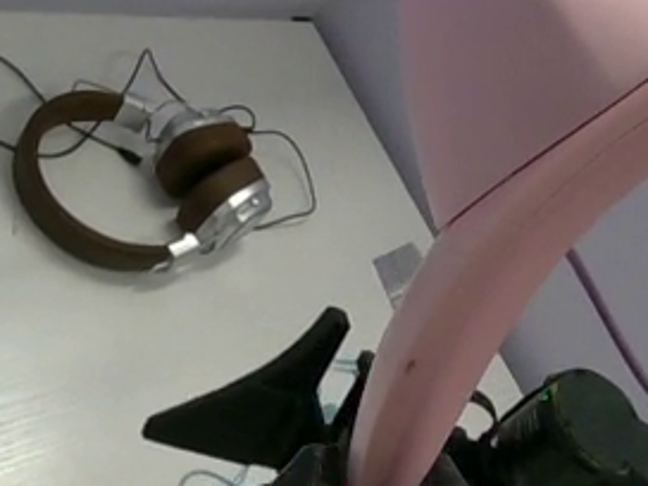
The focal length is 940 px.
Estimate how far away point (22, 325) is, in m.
0.634
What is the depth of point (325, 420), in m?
0.507
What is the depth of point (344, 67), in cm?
102.7
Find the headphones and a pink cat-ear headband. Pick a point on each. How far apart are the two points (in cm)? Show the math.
Headphones: at (206, 170), depth ≈ 74.3 cm
Pink cat-ear headband: at (577, 46), depth ≈ 10.9 cm
Difference across the image ≈ 21.8 cm
Depth difference = 74.3 − 10.9 = 63.4 cm
Straight-line distance = √(difference across the image² + depth difference²) = √(21.8² + 63.4²) = 67.0 cm
